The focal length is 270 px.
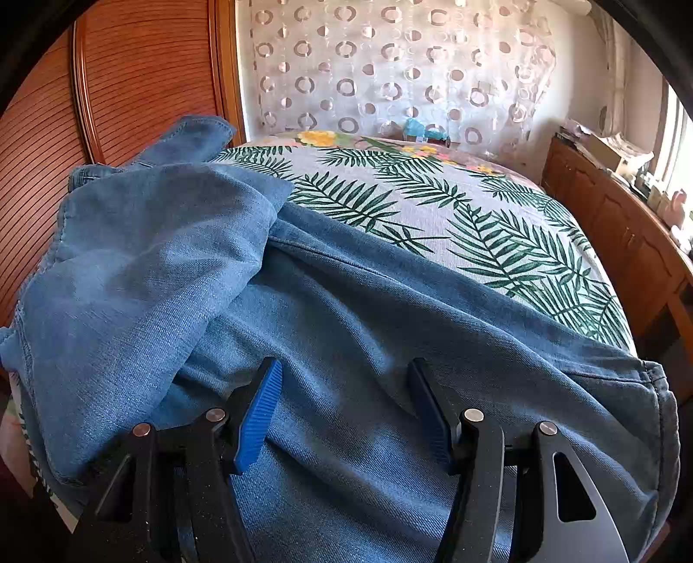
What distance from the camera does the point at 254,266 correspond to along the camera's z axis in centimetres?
13.9

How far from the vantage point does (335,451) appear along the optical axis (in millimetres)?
89

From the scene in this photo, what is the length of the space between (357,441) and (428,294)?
0.086 meters

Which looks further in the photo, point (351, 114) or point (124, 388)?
point (351, 114)

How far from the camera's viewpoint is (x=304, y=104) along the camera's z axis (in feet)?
5.467

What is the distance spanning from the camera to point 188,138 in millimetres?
308

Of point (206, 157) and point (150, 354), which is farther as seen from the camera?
point (206, 157)

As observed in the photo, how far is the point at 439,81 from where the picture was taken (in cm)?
132.3

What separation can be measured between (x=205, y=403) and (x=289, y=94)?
88.32 inches

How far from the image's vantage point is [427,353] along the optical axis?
115mm

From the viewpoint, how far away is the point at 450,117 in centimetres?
149.8

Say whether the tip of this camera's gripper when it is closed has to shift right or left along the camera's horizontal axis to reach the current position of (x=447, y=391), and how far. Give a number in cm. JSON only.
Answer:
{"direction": "right", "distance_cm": 3.5}

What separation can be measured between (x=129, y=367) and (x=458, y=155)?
1421 mm

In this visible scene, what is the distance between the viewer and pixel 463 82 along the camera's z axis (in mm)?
1267

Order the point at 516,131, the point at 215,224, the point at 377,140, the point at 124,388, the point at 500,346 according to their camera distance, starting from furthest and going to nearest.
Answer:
1. the point at 516,131
2. the point at 377,140
3. the point at 215,224
4. the point at 500,346
5. the point at 124,388

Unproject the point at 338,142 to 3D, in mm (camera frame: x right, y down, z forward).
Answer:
(-30, -727, 1126)

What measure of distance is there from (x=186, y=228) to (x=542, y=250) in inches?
11.15

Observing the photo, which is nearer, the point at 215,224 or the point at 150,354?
the point at 150,354

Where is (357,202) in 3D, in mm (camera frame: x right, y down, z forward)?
(12, -83, 230)

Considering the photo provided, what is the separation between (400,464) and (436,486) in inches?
0.69

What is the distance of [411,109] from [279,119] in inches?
41.20

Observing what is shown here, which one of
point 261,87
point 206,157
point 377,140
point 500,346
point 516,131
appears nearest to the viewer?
point 500,346

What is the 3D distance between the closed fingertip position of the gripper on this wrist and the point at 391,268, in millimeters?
62

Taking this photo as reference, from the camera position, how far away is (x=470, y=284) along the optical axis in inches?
5.72

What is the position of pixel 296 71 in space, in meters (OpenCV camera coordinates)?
(-0.360, -1.687, 1.459)

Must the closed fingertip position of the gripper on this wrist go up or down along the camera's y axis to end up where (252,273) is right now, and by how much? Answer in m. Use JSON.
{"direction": "up", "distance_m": 0.048}

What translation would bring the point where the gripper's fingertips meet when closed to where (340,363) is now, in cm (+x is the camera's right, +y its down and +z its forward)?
(-0.3, -0.6, -1.4)
